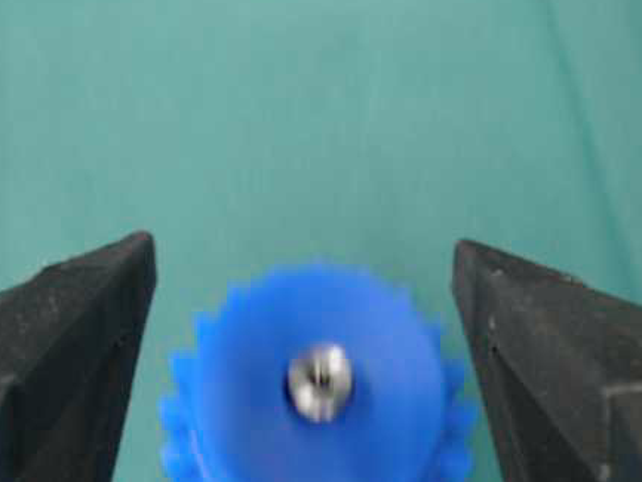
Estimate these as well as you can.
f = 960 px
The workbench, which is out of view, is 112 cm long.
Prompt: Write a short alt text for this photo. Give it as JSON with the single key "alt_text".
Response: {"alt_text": "A blue toothed wheel with a shiny metal centre on a green surface, between two dark gripper fingers."}

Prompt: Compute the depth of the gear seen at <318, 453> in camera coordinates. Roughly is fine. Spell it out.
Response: Eighteen centimetres.

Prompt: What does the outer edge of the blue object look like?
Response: Its outer edge is lined with teeth, like a gear.

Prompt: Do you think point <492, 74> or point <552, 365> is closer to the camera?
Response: Point <552, 365>.

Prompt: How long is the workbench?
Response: The workbench is 112 cm long.

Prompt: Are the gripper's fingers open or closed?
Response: The gripper's fingers are open, with a gap between them.

